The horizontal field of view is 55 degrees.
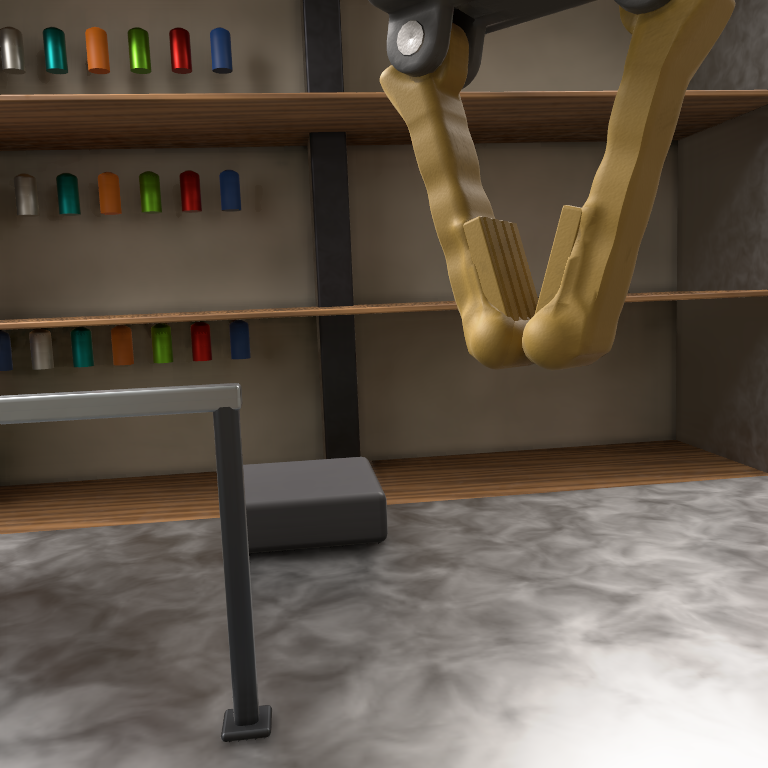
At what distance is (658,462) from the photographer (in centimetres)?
254.2

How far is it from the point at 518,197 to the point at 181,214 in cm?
121.7

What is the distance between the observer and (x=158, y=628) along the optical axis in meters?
0.64

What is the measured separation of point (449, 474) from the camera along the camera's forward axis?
8.182 ft

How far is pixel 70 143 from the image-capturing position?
7.856 feet

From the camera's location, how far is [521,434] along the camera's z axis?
2.81 m

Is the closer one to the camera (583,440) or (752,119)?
(752,119)

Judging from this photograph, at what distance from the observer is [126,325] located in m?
2.58

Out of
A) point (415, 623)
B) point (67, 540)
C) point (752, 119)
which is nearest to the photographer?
point (415, 623)

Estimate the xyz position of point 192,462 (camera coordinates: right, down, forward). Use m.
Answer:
(-0.696, 0.285, 2.665)

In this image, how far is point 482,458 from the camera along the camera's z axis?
8.895 feet

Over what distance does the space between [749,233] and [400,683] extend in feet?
7.50

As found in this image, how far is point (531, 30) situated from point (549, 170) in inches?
19.54

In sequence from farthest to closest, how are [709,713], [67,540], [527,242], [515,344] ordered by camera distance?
1. [527,242]
2. [67,540]
3. [709,713]
4. [515,344]

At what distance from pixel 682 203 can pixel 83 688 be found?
2.74 m

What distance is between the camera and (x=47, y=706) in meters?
0.52

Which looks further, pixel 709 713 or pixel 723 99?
pixel 723 99

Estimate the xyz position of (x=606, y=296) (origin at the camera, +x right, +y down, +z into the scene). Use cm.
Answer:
(5.5, -2.2, 18.2)

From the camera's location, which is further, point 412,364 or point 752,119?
point 412,364

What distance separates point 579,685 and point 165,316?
66.82 inches

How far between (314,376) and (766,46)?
1.80 metres

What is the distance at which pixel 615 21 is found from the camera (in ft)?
8.79

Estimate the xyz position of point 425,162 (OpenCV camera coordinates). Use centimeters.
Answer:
(1.2, -6.2, 20.6)
